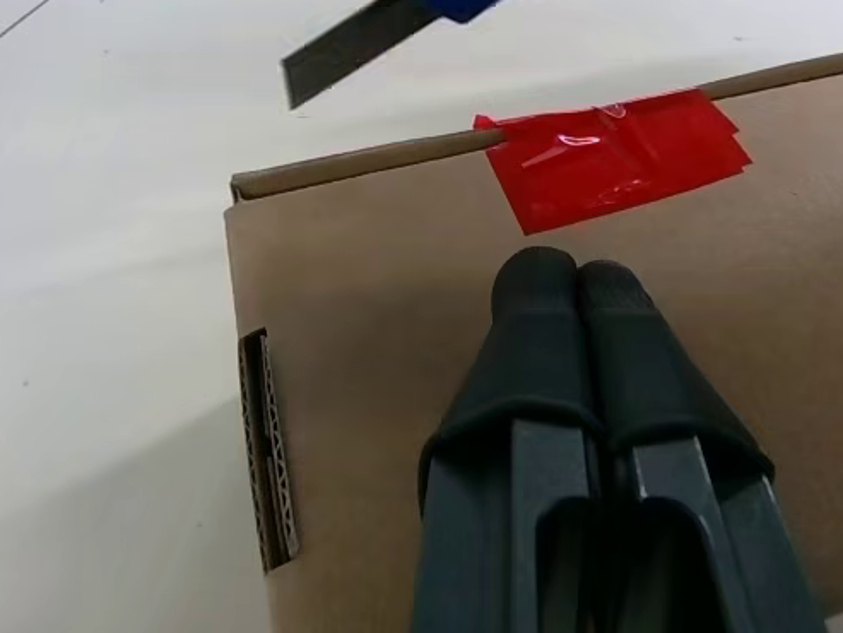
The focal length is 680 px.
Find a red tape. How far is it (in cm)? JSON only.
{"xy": [613, 154], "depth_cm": 13.9}
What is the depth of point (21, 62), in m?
0.237
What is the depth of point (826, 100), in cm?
15.1
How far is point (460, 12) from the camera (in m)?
0.105
